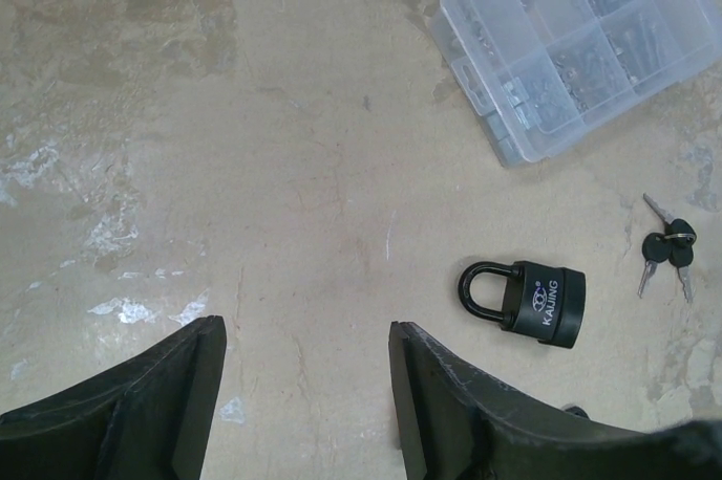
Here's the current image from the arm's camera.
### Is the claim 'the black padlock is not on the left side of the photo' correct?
Yes.

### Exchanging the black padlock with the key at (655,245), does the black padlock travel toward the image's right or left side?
Right.

